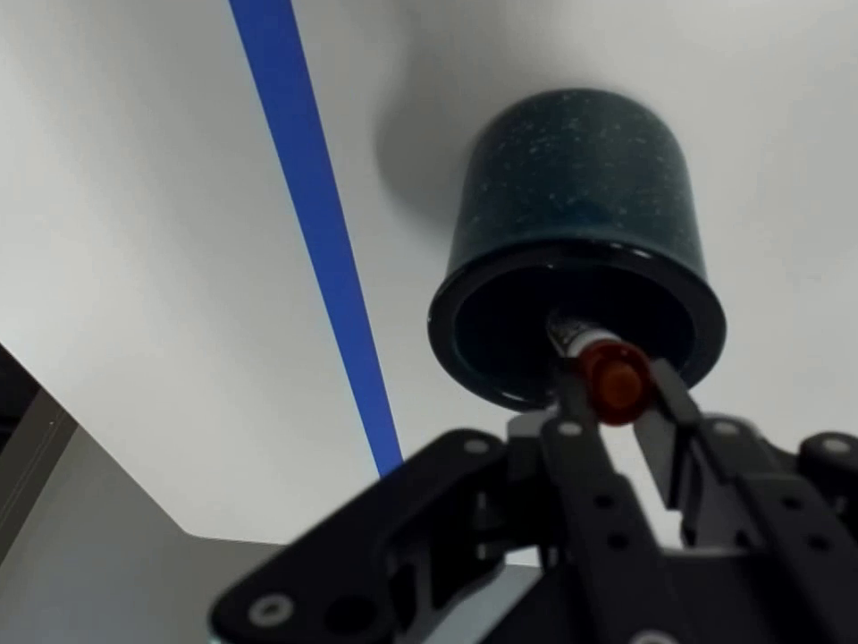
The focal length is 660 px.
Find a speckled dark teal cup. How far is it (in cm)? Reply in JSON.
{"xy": [575, 229], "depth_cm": 20.0}
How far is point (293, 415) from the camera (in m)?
0.473
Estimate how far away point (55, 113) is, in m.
0.289
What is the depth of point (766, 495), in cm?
9.8
